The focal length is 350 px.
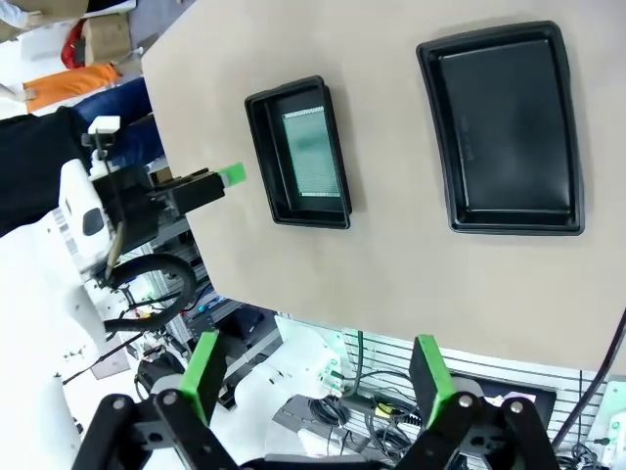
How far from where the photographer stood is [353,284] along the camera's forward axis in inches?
20.26

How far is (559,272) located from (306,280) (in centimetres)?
38.9

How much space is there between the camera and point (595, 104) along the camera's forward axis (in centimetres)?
21.8

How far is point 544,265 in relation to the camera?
313mm

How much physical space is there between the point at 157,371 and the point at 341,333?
4.426 feet

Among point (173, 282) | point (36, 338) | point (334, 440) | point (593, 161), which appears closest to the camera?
point (593, 161)

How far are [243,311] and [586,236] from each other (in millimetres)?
2428

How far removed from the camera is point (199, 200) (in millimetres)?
359

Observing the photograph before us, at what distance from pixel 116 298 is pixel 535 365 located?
1.735 m

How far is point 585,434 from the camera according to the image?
44.5cm

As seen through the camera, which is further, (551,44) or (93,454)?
(551,44)

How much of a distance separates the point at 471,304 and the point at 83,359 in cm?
45.4

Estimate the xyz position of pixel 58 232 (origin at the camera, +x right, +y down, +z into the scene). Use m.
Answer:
(-0.247, -0.012, 0.276)

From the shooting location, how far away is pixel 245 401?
71.0 cm

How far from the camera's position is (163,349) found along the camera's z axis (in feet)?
6.006

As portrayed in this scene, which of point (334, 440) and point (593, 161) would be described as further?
point (334, 440)

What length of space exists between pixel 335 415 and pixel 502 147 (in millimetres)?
900

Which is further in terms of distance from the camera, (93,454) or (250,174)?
(250,174)

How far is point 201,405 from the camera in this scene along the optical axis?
0.333 feet

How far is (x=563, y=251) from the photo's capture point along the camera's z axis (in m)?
0.293

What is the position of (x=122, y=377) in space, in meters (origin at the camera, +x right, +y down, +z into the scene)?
(-1.634, 1.144, 2.556)

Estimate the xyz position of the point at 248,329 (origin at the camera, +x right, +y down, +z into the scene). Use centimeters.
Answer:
(-48.0, 64.2, 256.5)

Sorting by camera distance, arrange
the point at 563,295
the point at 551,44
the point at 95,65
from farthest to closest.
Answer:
the point at 95,65 → the point at 563,295 → the point at 551,44
